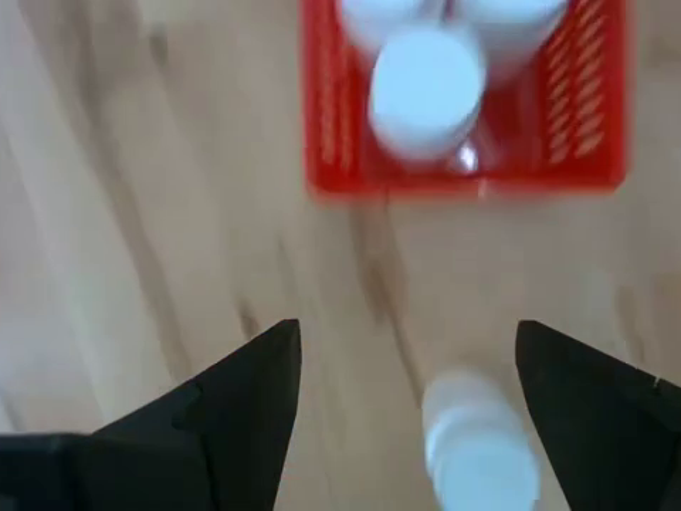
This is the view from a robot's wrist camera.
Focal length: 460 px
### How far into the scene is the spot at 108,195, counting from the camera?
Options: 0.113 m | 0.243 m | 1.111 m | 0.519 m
0.243 m

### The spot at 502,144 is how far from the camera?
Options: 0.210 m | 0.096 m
0.210 m

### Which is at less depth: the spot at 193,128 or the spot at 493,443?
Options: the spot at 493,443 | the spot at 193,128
the spot at 493,443

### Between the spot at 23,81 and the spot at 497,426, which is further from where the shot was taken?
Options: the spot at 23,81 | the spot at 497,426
the spot at 23,81

